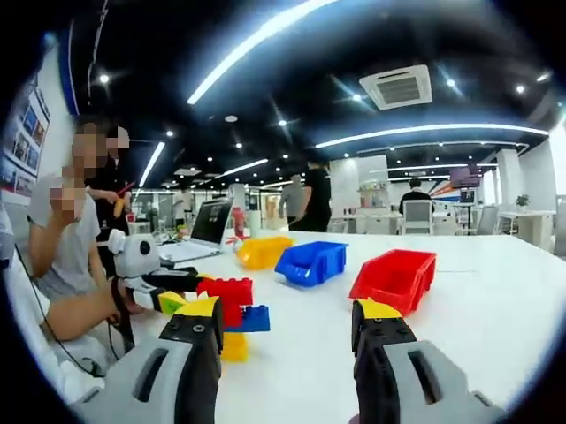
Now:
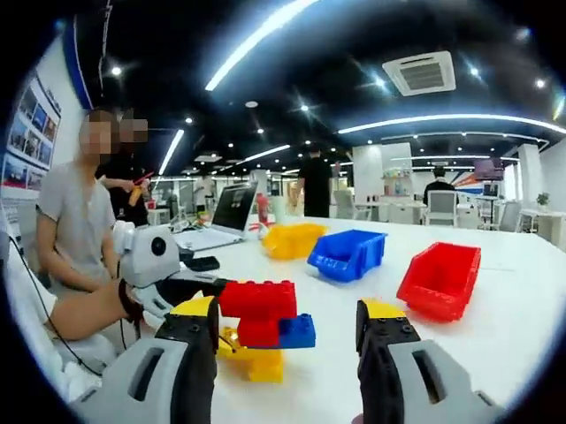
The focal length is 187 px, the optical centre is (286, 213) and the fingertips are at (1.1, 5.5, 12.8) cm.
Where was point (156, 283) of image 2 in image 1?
[142, 276]
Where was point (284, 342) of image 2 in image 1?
[245, 326]
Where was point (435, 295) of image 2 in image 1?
[385, 295]
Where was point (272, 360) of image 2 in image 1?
[237, 342]
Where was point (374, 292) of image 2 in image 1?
[337, 296]
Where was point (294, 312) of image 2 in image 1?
[251, 301]
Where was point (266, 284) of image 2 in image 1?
[230, 280]
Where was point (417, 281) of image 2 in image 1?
[369, 283]
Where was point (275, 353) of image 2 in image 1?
[239, 336]
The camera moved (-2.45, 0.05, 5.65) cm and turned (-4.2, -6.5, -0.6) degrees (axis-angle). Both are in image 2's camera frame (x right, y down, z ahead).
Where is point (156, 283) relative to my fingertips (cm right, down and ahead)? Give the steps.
Same point in image 1: (142, 276)
Lens distortion: too large to triangulate
Depth by eye ~ 16.8 cm
Right of the camera ~ -15.2 cm
Down from the camera ~ 8.2 cm
From the fingertips = (right, down, depth) - fingertips = (-15.2, 8.2, 16.8) - (1.1, 5.5, 12.8) = (-16.3, 2.7, 4.0) cm
Is that point where the fingertips would close? no
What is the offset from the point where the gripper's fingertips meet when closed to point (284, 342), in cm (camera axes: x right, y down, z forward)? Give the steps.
Same point in image 1: (245, 326)
Lens distortion: significant, but it mostly cancels in the depth
Corrected for the turn = (245, 326) rotated by (4.2, 6.5, 0.6) degrees = (267, 306)
Disparity in y = 306 - 342 = -36 px
Pixels from centre = 306 - 213 = 93 px
Depth = (focal length * move down - pixels from centre * move ahead) / disparity = (187 * 0.05 - 93 * 5.65) / (-36) = (9.35 - 525.45) / (-36) = -516.1 / (-36) = 14.3 cm
Right of the camera ~ -0.2 cm
Down from the camera ~ 12.0 cm
From the fingertips = (right, down, depth) - fingertips = (-0.2, 12.0, 14.3) - (1.1, 5.5, 12.8) = (-1.3, 6.5, 1.5) cm
Is that point where the fingertips would close? no
